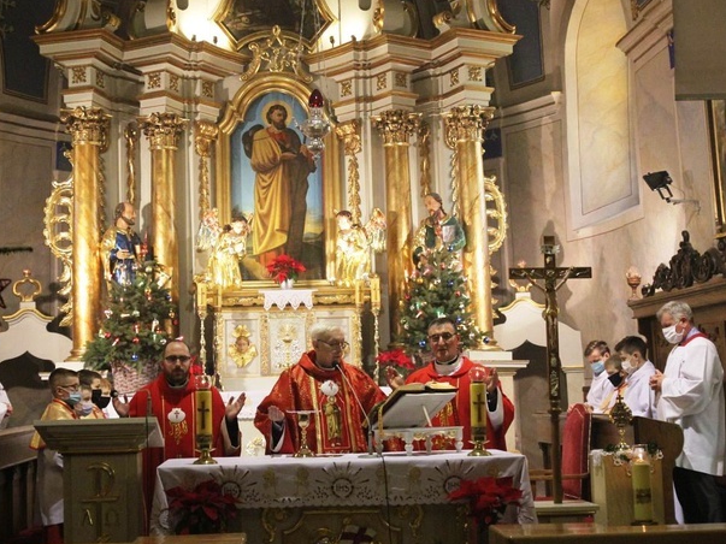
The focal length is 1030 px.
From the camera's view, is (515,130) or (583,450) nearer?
(583,450)

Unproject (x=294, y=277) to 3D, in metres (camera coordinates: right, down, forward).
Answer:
(-0.93, 0.07, 13.97)

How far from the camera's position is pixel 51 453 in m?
6.87

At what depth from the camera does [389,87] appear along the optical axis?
574 inches

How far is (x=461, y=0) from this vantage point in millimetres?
14590

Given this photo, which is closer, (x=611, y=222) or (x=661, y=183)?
(x=661, y=183)

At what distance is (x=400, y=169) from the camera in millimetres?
14561

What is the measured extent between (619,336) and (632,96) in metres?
3.21

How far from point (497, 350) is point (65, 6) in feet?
24.8

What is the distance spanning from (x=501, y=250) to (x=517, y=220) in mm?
524

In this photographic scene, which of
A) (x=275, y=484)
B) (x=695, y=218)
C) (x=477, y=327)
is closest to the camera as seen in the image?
(x=275, y=484)

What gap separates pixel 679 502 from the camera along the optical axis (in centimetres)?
811

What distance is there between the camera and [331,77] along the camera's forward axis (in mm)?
15000

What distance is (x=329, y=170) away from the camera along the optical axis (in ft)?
48.1

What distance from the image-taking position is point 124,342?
13.0m

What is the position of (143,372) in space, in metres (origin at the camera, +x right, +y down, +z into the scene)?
(-2.80, 1.28, 13.09)

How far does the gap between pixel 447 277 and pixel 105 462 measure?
8.65 meters

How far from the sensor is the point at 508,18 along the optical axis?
16121mm

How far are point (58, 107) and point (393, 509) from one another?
12527 millimetres

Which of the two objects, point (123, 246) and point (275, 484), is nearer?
point (275, 484)

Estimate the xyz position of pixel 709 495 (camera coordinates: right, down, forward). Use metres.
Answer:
(2.62, 1.69, 7.85)

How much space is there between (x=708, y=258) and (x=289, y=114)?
6.54 m

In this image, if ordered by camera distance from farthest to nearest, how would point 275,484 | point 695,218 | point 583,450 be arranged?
point 695,218 > point 583,450 > point 275,484
